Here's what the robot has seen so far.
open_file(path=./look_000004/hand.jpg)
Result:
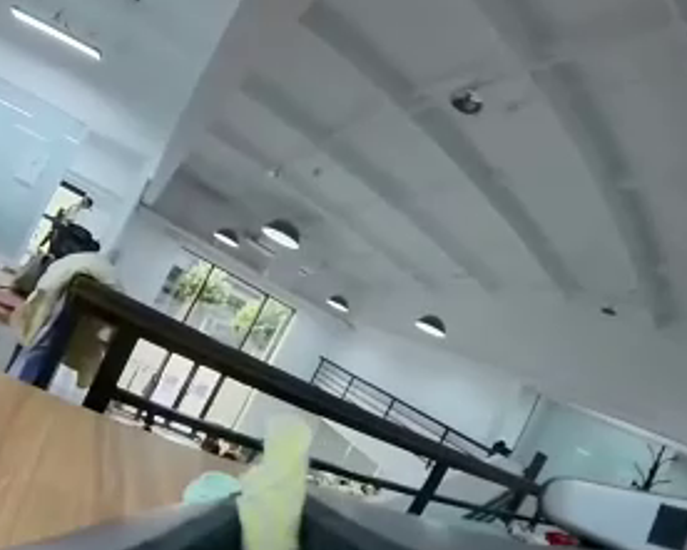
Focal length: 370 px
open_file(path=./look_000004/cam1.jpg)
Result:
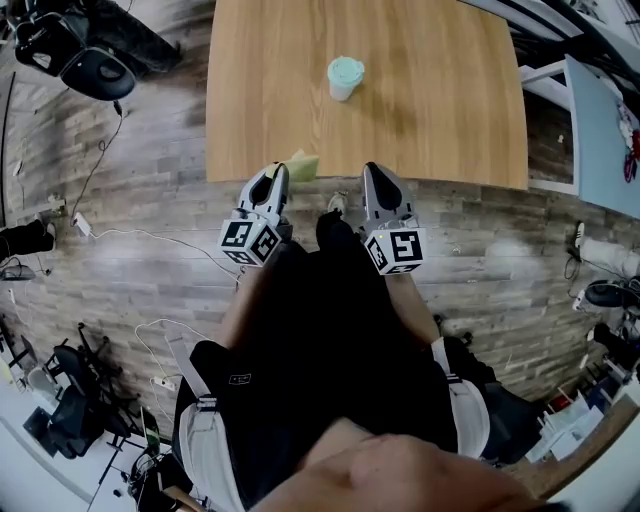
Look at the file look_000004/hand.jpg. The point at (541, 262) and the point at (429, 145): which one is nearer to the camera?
the point at (429, 145)
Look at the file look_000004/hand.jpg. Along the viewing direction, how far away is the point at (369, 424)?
1.22 m
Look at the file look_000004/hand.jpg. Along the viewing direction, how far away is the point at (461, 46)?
2.79 m
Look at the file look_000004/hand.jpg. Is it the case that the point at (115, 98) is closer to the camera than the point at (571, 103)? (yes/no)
no
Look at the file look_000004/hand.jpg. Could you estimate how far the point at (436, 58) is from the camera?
3.03 m
